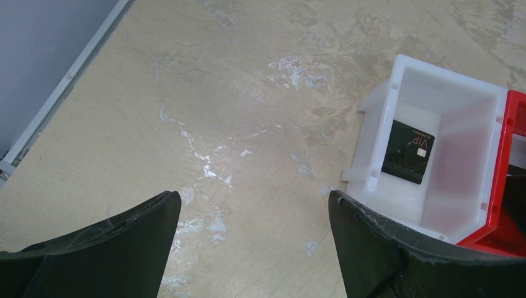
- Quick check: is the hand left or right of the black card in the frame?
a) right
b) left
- b
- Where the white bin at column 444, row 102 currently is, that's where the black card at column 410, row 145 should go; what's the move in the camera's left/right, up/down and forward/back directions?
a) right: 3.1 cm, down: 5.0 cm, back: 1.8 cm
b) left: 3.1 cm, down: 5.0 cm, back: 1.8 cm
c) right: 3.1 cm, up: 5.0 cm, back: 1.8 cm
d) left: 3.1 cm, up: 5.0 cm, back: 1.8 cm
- c
